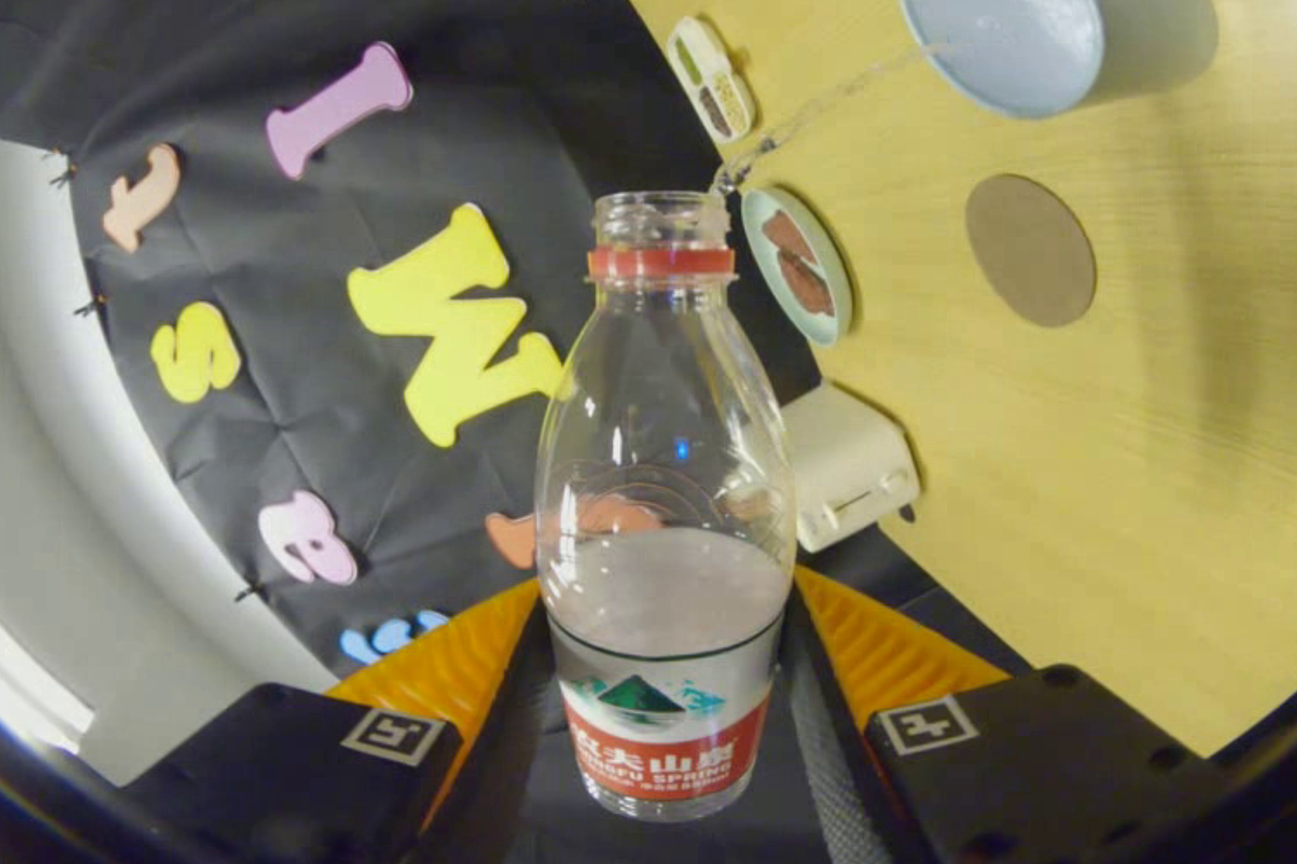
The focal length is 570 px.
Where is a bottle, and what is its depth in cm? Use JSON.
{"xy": [665, 508], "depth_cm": 10.1}
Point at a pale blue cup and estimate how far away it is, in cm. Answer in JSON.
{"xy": [1024, 14], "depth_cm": 9.6}
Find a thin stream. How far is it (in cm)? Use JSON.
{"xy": [825, 106], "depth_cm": 39.8}
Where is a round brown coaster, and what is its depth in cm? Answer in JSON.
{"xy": [1031, 250], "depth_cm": 26.4}
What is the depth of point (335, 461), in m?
0.927
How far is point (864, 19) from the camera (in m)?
0.287
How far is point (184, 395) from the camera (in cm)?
92.0
